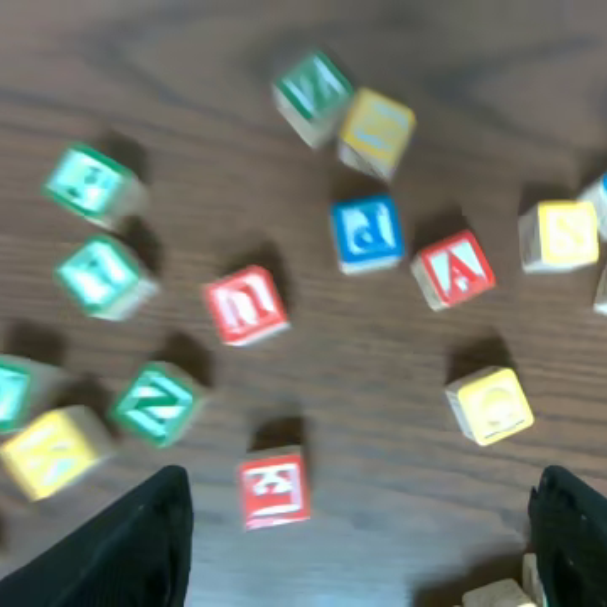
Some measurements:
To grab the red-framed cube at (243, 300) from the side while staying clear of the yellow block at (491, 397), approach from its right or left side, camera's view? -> left
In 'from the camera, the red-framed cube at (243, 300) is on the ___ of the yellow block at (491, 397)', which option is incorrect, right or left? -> right
